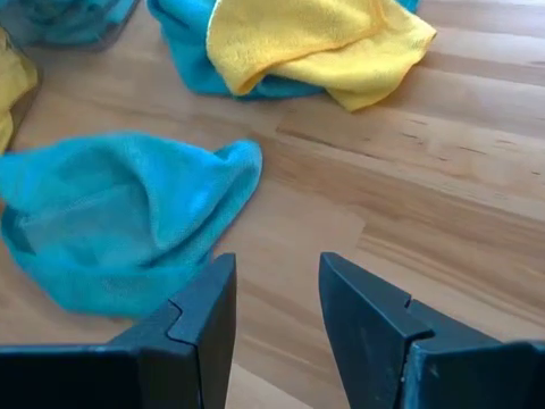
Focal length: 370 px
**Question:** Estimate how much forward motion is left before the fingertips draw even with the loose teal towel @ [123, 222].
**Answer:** about 17.9 centimeters

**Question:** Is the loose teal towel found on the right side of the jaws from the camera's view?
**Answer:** no

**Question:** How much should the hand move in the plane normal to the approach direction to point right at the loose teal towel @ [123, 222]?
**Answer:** left 11.2 centimeters, down 6.3 centimeters

